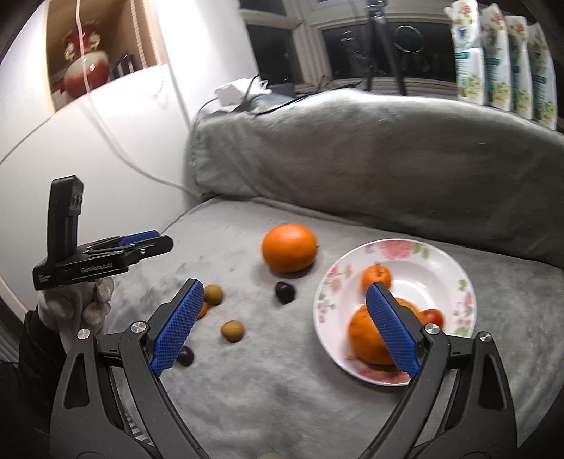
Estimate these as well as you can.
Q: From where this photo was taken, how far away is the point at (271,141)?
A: 13.6 inches
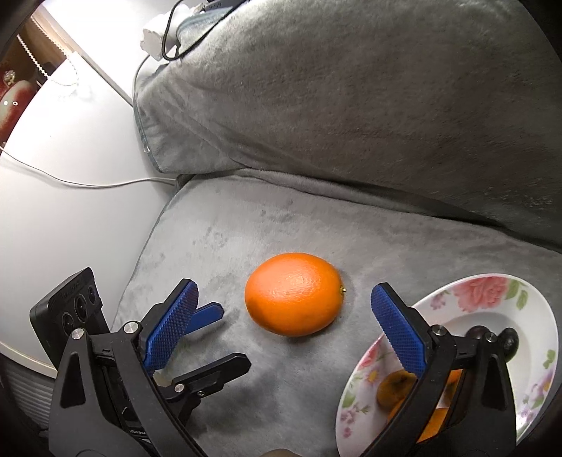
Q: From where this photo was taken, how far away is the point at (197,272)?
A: 10.4 inches
